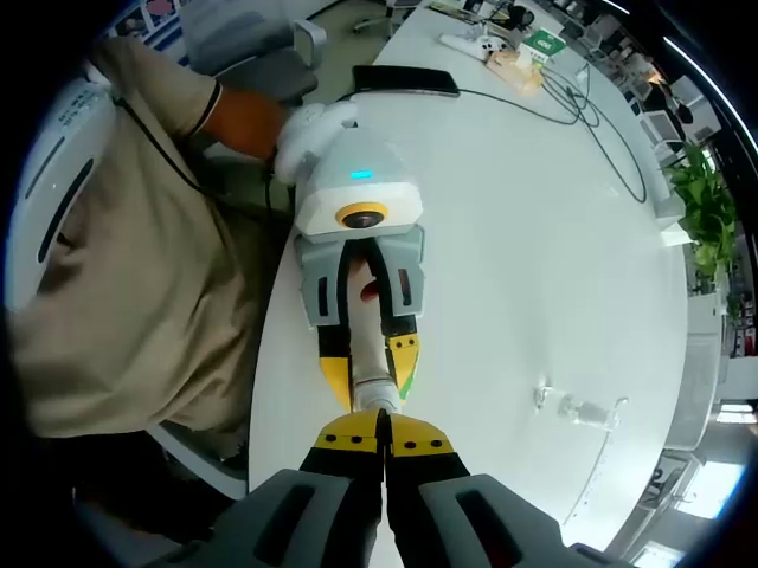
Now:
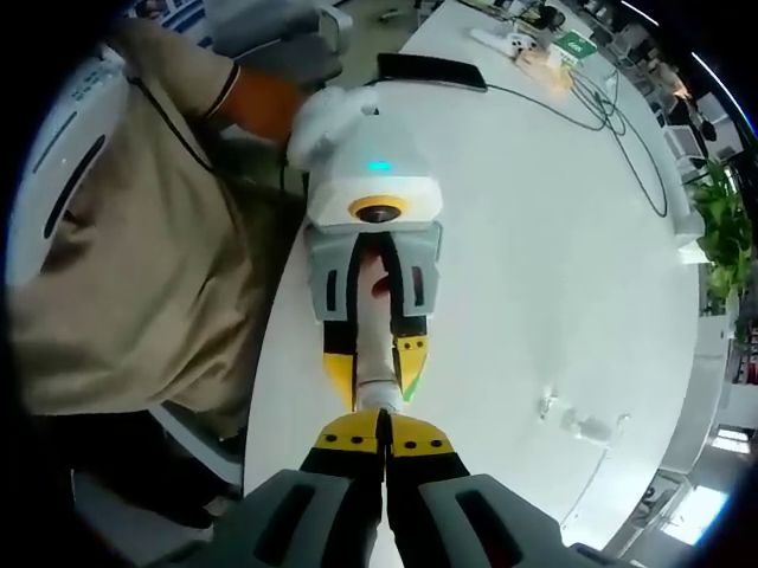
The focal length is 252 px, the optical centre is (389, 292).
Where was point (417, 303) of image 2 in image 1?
[405, 303]
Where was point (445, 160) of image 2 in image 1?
[423, 166]
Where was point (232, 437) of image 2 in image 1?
[234, 456]
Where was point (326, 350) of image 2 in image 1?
[321, 355]
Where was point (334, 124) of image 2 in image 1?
[317, 138]
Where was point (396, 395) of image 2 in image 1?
[392, 392]
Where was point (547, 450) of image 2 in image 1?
[548, 438]
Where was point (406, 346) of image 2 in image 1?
[398, 344]
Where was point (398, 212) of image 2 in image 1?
[381, 217]
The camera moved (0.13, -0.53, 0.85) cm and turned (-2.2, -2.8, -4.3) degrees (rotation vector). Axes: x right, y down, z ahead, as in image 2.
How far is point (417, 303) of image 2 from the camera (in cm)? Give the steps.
In image 1: (405, 303)
Lens distortion: small
With the camera's turn undone = (405, 303) rotated by (2.2, 2.8, 4.3) degrees = (417, 295)
Parallax in y = 295 - 303 = -8 px, too small to triangulate
Depth by eye ≈ 16.2 cm
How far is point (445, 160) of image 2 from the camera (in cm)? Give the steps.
In image 1: (423, 166)
Lens distortion: too large to triangulate
Depth by eye ≈ 25.2 cm
